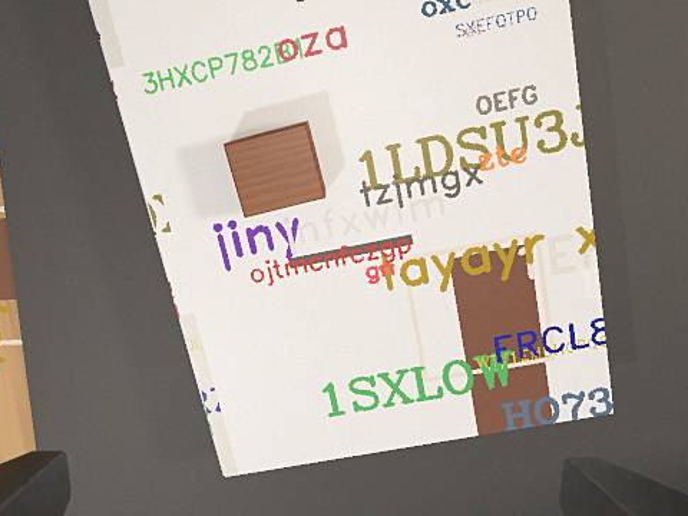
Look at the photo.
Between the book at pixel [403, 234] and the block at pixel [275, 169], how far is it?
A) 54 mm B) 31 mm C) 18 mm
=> A
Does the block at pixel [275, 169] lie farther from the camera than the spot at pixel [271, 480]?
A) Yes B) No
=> B
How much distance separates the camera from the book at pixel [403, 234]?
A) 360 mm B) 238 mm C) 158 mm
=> B
